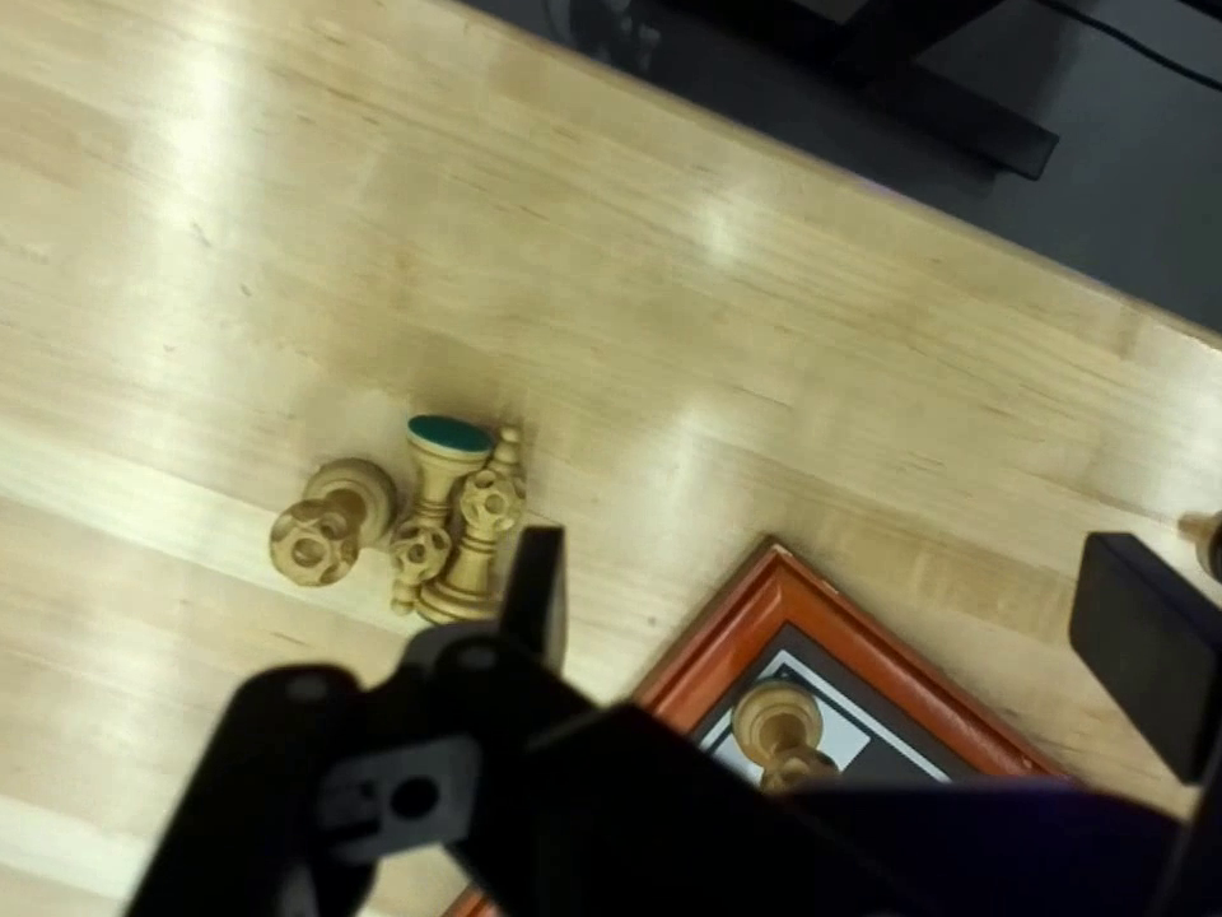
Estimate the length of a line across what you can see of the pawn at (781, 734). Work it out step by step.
Physical size ≈ 2.9 cm
Edge pixels: (739, 748), (821, 721)
Size in pixels = √((821 - 739)² + (748 - 721)²) = 86 px
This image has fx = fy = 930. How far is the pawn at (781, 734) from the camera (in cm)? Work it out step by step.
Distance = focal length × physical size / size in pixels = 930 × 2.9 / 86 = 31.4 cm
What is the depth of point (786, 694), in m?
0.31
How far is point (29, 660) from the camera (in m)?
0.32
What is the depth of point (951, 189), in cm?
127.1
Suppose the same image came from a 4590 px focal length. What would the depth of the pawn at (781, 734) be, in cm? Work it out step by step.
Distance = focal length × physical size / size in pixels = 4590 × 2.9 / 86 = 154.8 cm
